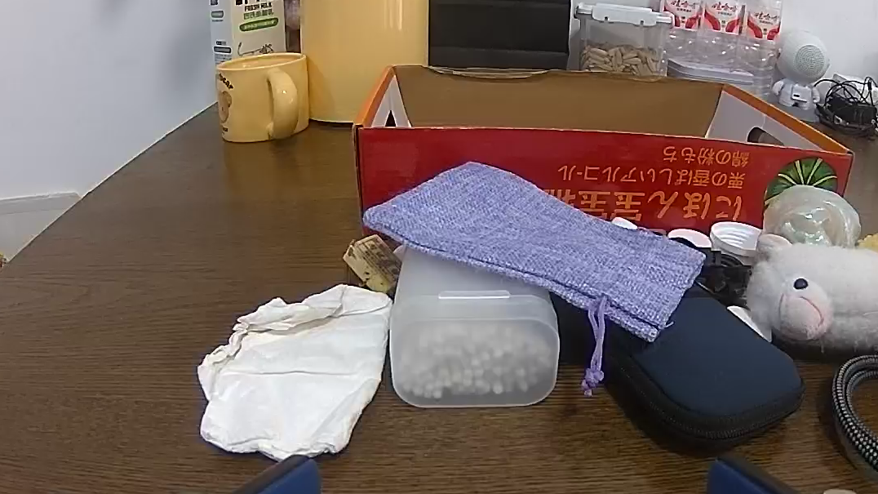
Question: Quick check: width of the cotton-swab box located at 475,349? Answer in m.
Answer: 0.064

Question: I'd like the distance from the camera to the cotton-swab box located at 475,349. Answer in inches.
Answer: 9.1

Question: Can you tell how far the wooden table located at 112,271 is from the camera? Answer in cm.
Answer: 32.8

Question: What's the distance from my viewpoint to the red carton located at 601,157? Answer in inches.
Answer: 13.8

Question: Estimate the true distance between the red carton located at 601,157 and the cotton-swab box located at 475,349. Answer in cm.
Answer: 17.3

